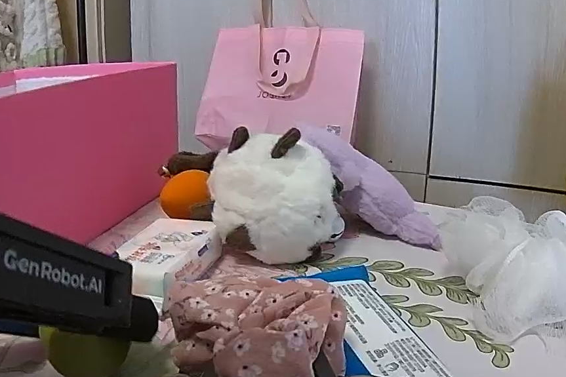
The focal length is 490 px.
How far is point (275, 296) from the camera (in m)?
0.15
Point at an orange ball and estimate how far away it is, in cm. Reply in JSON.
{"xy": [184, 191], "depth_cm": 32.7}
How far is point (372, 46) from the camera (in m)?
0.95
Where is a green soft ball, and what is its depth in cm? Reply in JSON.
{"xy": [86, 359], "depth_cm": 18.5}
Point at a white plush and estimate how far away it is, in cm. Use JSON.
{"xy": [279, 197], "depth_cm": 26.8}
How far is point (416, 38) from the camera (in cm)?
91.6
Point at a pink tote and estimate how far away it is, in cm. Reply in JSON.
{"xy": [272, 79], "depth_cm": 92.4}
